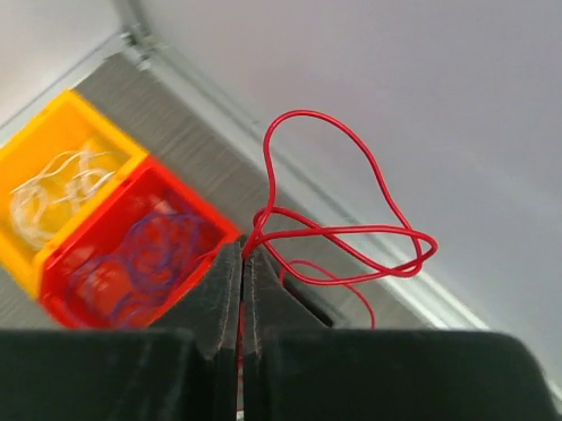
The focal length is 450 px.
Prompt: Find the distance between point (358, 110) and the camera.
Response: Its depth is about 0.366 m.

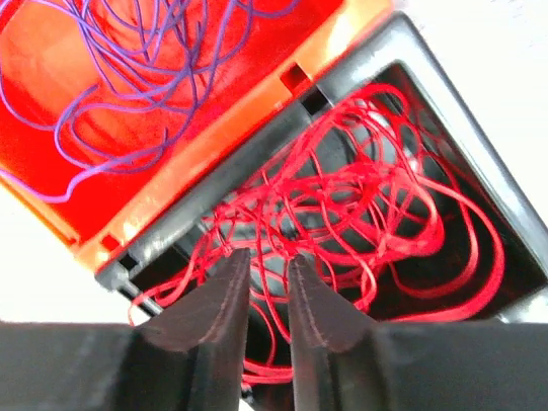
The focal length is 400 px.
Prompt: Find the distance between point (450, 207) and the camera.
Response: Its depth is about 0.194 m.

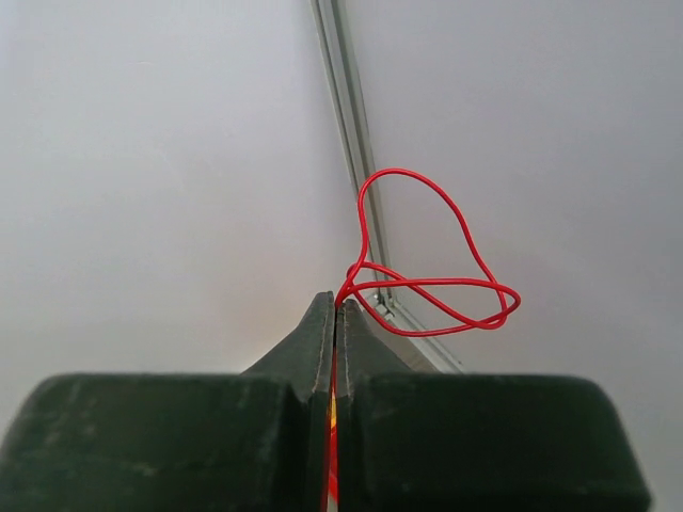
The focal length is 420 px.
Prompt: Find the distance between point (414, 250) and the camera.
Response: Its depth is about 0.687 m.

